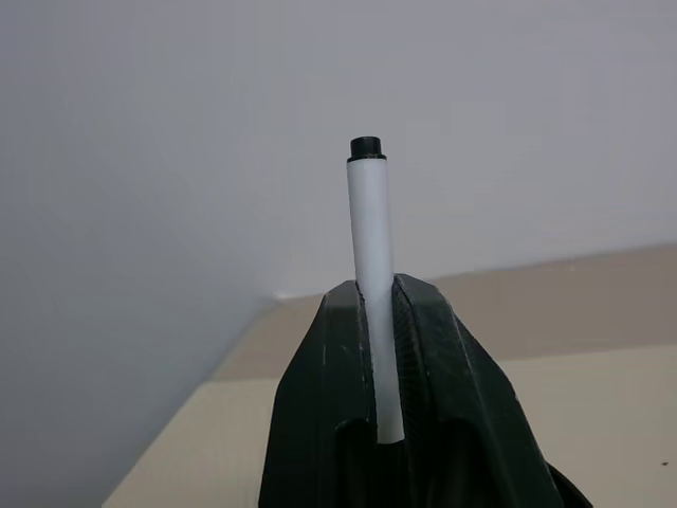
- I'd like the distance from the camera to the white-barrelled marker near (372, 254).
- 9.2 cm.
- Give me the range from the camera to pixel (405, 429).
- 7.3 cm.
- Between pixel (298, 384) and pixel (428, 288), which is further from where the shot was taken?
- Pixel (428, 288).
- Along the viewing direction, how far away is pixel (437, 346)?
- 6.7 cm.
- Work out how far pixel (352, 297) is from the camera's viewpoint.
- 8.7 cm.
